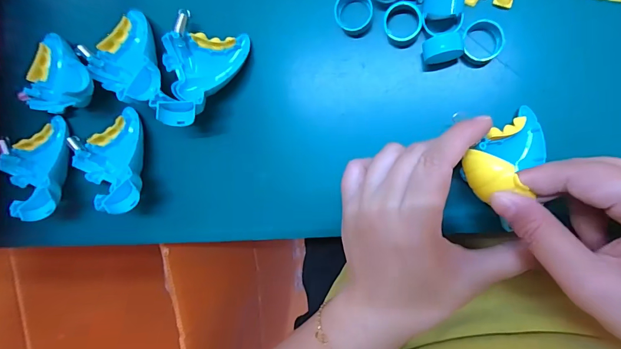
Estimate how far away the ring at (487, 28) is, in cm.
22.9
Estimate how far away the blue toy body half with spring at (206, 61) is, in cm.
24.1
